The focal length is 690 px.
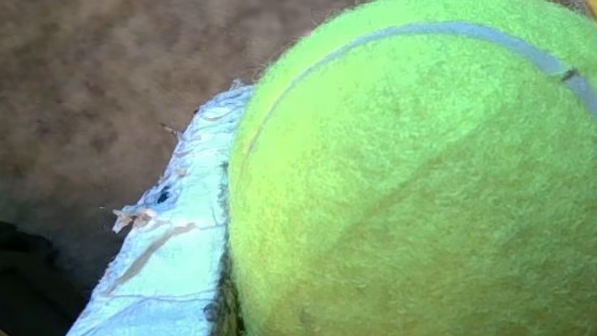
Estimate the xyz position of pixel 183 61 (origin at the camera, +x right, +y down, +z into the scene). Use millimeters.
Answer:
(-89, -83, 562)

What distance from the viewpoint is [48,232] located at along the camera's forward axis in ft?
1.99

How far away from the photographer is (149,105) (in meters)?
0.57

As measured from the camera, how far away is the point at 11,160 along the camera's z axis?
0.59m

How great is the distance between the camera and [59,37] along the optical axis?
1.877 ft

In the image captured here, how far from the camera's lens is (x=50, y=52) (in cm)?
57.5

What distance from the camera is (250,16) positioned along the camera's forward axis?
54.9 cm

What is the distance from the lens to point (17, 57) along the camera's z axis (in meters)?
0.58

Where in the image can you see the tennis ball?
(459, 223)

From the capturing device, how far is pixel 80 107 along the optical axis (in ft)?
1.90

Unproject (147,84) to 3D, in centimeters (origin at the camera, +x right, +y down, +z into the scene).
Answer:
(-11.8, -6.6, 56.9)
